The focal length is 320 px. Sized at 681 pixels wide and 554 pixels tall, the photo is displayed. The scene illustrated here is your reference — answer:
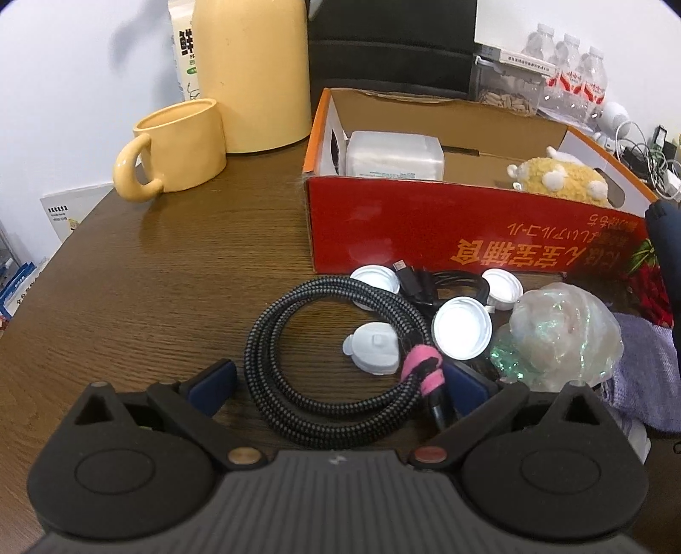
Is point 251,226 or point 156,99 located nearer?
point 251,226

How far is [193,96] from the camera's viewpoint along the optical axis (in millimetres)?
361

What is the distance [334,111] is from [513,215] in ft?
0.721

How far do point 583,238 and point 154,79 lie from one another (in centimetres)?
74.8

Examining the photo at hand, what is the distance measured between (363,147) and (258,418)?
224 millimetres

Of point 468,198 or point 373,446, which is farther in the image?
point 468,198

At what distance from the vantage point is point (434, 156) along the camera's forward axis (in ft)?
0.805

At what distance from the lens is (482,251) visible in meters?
0.182

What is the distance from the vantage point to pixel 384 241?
0.179 metres

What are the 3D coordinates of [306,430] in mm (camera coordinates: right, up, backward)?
(-13, -61, -124)

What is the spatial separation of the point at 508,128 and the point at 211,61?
0.357 m

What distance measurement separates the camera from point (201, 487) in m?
0.046

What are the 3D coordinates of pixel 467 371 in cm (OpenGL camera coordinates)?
(5.1, -3.4, -11.4)

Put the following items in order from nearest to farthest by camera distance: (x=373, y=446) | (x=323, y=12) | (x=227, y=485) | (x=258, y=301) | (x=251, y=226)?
(x=227, y=485)
(x=373, y=446)
(x=258, y=301)
(x=251, y=226)
(x=323, y=12)

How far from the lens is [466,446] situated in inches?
2.40

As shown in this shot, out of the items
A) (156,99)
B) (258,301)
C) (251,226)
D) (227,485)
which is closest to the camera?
(227,485)

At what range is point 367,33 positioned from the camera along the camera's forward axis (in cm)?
34.4

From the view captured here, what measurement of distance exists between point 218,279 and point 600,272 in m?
0.293

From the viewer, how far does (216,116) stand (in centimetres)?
27.6

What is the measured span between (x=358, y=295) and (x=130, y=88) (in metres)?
0.714

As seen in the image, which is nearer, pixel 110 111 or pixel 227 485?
pixel 227 485

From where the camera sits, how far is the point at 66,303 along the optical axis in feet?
0.610

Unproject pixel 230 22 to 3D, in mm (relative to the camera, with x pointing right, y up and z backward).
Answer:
(-111, 268, -229)
